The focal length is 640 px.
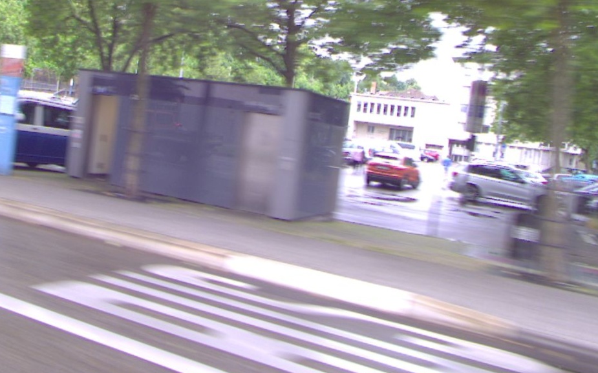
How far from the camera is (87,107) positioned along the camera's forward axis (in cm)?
1497

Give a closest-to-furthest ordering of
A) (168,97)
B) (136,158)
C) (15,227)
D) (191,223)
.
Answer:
(15,227) → (191,223) → (136,158) → (168,97)

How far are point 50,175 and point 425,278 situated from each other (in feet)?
36.5

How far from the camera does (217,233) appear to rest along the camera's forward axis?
9271mm

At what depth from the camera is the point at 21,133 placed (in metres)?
15.6

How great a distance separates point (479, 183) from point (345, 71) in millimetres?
8010

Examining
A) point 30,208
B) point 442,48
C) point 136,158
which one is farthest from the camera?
point 136,158

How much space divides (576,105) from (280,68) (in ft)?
36.5

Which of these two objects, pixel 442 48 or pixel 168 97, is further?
pixel 168 97

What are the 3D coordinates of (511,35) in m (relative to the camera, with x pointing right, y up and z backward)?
(7.23, 5.07, -22.99)

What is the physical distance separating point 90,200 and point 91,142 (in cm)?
465

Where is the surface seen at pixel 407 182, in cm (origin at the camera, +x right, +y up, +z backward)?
(494, 25, -3092)

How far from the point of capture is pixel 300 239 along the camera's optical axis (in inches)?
404

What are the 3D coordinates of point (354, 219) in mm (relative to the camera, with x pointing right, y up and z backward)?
(1401, -803, -17291)

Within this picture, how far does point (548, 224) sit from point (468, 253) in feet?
11.1

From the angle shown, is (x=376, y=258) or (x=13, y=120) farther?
(x=13, y=120)

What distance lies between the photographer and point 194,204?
13487 millimetres

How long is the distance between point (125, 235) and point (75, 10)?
70.2 ft

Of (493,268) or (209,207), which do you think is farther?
(209,207)

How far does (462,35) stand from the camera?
435 inches

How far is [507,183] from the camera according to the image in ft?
97.0

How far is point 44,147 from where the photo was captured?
16.5 metres

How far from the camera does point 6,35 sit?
5314 centimetres
